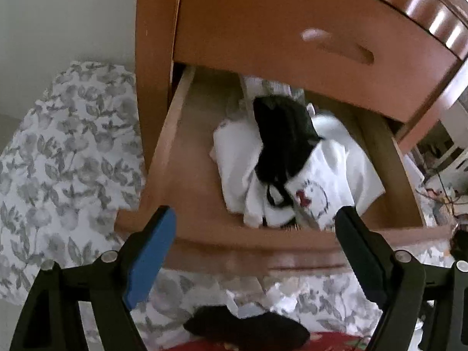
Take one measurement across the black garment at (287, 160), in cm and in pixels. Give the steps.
Actual span ≈ 12.6 cm
Opposite edges: (286, 96), (289, 204)
Span in the image = sqrt((289 - 286)^2 + (204 - 96)^2) = 108 px
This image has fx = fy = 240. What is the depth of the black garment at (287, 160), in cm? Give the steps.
Distance = focal length * actual span / span in the image = 240 * 12.6 / 108 = 28.0 cm
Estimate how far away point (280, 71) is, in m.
0.273
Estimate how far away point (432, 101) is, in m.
0.290
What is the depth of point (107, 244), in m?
0.333
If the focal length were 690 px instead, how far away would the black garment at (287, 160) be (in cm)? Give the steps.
Distance = focal length * actual span / span in the image = 690 * 12.6 / 108 = 80.5 cm
